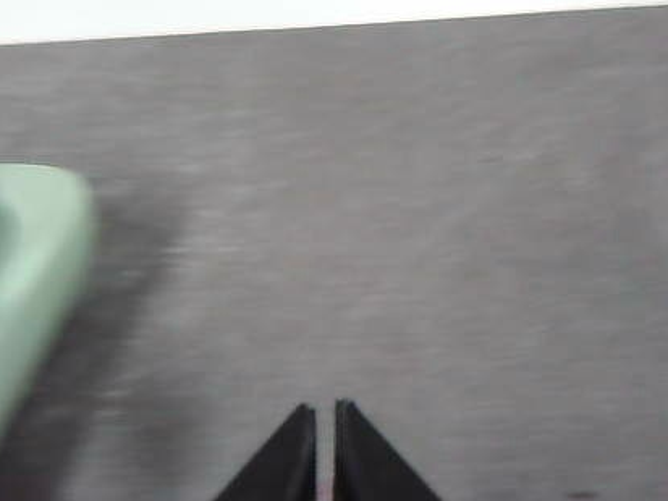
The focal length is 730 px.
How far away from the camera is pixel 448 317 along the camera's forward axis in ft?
1.064

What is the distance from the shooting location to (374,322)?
32.6cm

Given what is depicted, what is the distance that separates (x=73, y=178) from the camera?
1.122ft

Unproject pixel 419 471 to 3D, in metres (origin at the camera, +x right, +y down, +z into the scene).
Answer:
(0.030, 0.078, 0.256)

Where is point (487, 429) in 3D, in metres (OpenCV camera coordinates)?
(0.057, 0.066, 0.270)

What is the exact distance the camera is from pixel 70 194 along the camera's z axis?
33.0cm

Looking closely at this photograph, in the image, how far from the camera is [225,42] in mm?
668

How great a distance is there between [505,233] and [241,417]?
17.3cm

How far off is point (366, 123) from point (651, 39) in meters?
0.267

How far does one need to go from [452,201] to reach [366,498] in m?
0.330

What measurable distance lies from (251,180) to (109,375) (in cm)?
17.3

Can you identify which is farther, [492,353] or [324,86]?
[324,86]

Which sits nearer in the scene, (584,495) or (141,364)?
(584,495)

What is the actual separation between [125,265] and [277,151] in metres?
0.143

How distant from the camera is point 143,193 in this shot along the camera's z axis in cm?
43.8

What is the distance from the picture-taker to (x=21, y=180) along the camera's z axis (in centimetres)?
33.7

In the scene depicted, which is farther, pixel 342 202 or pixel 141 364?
pixel 342 202

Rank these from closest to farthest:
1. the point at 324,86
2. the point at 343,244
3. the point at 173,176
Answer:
the point at 343,244
the point at 173,176
the point at 324,86

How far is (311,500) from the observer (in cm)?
10.6

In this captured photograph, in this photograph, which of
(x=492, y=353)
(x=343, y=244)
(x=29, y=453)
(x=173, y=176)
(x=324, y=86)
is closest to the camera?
(x=29, y=453)

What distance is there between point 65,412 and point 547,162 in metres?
0.301

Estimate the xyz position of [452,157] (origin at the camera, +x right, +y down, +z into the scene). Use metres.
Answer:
(0.073, -0.057, 0.451)

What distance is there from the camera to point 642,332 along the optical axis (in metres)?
0.309
